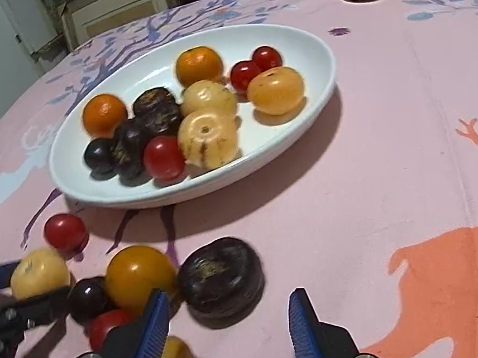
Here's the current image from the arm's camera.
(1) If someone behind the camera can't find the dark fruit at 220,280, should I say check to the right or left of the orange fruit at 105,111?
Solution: Right
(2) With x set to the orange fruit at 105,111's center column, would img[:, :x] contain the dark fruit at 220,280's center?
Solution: No
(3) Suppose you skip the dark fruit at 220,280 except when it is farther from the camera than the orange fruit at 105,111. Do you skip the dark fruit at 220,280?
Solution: Yes
